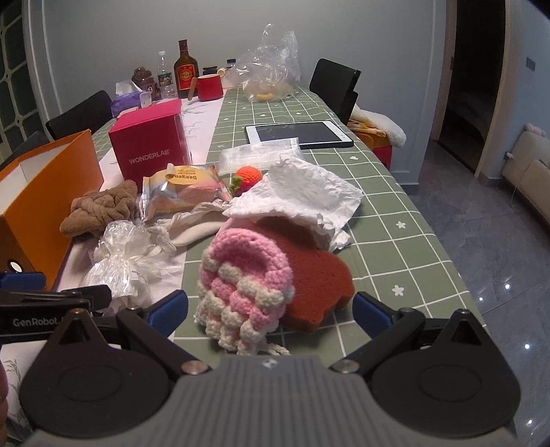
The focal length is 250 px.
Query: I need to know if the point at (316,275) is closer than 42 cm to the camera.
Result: Yes
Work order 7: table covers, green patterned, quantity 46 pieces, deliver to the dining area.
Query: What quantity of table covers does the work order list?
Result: 46 pieces
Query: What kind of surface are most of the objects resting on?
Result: A table with a green patterned covering
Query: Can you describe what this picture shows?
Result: A cluttered dining table holds soft fabric items, plastic bags, boxes, a tablet-like device and bottles, with black gripper parts in the foreground and chairs around the table.
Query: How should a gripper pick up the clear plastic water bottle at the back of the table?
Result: Grip it gently around the middle and keep it upright so that it isn't crushed or tipped over.
